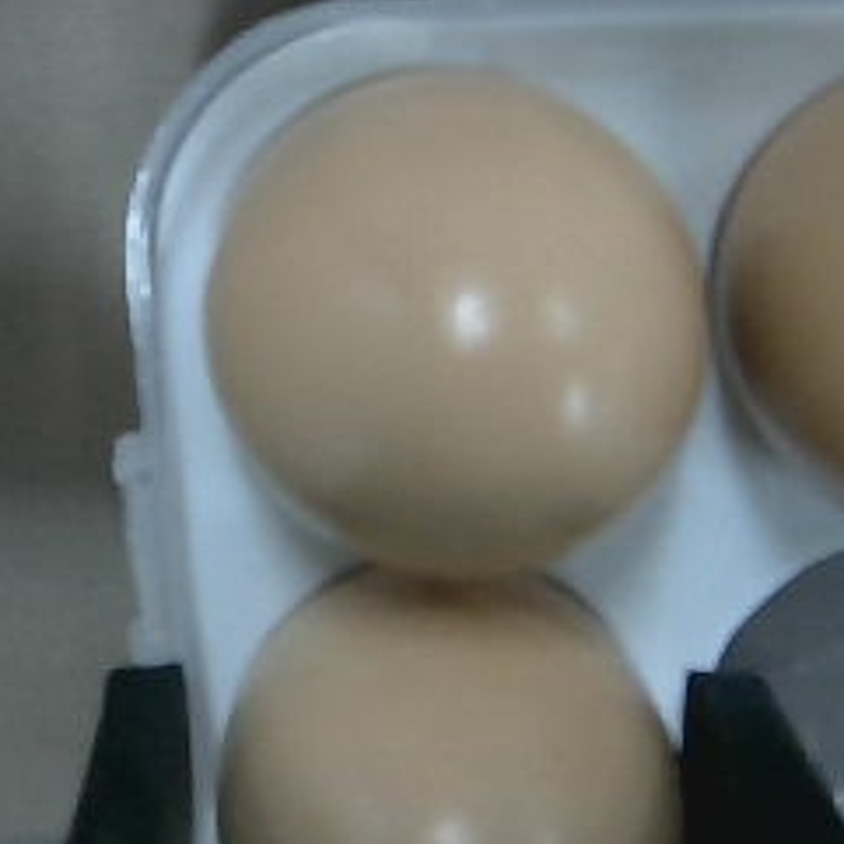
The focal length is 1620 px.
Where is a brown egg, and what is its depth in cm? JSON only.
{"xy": [450, 782], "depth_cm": 13.0}
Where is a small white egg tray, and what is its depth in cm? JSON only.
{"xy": [698, 64], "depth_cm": 14.6}
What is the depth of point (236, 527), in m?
0.15
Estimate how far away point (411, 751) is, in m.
0.13
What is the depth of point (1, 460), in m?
0.19
